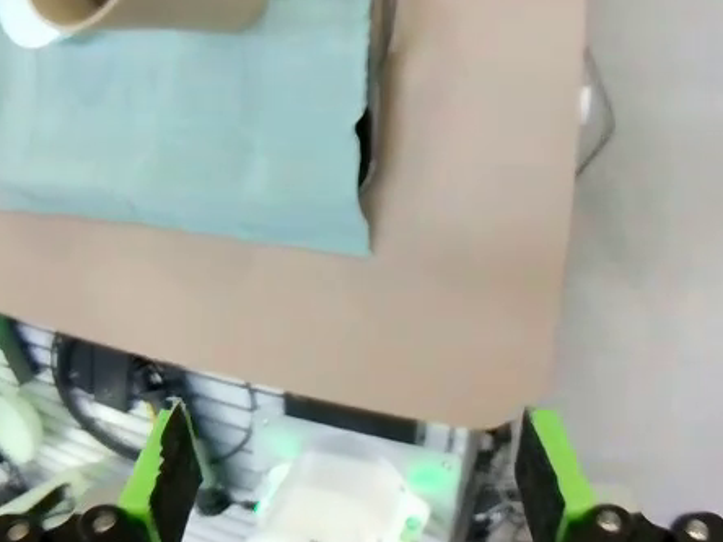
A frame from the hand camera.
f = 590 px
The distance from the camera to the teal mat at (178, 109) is 421 mm.
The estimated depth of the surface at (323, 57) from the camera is 376 mm.
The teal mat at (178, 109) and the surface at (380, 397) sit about 268 mm from each other.
